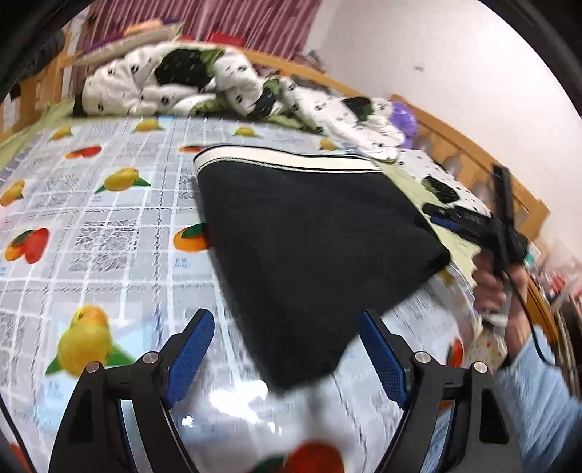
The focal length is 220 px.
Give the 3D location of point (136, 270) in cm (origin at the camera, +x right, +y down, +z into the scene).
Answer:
(-13.8, 1.6, 17.2)

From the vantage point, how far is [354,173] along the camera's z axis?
33.1 centimetres

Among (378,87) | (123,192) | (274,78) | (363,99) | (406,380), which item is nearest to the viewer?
(406,380)

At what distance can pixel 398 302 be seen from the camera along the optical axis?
0.776 ft

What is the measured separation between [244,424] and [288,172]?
28.4 cm

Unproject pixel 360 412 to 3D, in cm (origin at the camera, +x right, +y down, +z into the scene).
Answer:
(6.1, 13.2, 14.4)

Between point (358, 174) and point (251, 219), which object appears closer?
point (251, 219)

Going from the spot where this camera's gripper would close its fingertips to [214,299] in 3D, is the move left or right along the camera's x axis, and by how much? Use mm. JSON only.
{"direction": "left", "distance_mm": 62}

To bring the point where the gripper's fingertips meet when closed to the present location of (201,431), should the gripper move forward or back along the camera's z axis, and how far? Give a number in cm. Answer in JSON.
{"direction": "back", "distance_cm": 2.6}

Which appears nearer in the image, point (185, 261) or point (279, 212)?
point (185, 261)

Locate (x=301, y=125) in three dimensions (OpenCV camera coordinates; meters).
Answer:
(0.050, -0.451, 0.702)

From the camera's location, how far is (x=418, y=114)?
43.62 inches

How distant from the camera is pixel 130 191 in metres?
0.239

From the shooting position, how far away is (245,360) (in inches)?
6.08

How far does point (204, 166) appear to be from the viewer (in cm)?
24.9

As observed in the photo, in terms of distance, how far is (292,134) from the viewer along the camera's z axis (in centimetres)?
58.6

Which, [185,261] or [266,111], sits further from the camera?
[266,111]

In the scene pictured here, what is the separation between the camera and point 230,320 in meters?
0.175

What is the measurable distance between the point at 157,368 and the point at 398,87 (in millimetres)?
1932

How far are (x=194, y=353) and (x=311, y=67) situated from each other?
2.407 m

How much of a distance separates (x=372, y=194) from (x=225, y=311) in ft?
0.863

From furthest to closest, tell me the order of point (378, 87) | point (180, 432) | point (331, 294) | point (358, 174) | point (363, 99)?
point (378, 87)
point (363, 99)
point (358, 174)
point (331, 294)
point (180, 432)

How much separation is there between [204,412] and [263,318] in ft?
0.278

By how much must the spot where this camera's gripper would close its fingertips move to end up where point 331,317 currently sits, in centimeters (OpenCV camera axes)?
(3.8, 1.9, 5.1)

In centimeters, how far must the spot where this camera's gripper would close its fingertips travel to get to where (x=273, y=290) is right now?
4.9

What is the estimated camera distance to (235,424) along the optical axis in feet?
0.381

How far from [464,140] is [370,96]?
91.2cm
